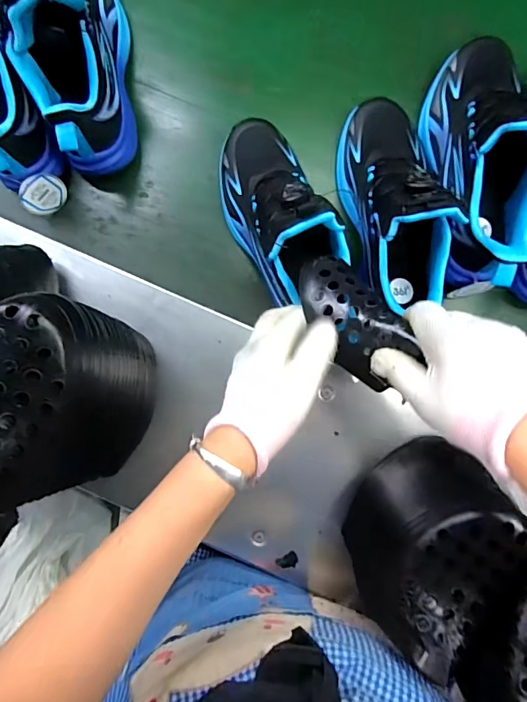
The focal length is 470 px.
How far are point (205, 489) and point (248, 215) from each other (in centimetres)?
28.2

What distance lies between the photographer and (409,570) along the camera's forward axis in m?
0.39

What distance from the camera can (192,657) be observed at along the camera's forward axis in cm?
37.2

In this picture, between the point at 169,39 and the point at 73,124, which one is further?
the point at 169,39

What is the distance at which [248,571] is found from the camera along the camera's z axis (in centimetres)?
54.0

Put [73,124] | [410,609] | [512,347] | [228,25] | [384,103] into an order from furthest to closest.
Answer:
[228,25] → [384,103] → [73,124] → [410,609] → [512,347]

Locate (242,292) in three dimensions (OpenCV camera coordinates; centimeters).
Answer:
(-2.5, -7.2, 56.4)

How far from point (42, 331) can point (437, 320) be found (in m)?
0.26

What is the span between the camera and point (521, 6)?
51.5 centimetres

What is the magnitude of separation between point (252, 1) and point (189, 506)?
547 millimetres

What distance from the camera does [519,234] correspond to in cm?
43.6

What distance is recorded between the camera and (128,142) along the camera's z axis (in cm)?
50.2

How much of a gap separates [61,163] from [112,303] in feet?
0.53

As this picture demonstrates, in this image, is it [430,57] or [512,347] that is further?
[430,57]

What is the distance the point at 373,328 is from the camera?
34.7 centimetres

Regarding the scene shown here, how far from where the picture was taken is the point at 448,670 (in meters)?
0.36

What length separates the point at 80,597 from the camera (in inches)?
10.96

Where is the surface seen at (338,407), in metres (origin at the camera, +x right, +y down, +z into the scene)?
(0.093, 0.069, 0.580)

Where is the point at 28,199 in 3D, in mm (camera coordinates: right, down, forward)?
(-255, -165, 500)

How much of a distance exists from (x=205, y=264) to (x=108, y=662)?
0.40 m

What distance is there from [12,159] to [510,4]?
568 millimetres

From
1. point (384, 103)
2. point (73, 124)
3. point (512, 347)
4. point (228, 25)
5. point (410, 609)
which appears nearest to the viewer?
point (512, 347)

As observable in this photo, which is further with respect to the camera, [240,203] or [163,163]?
[163,163]
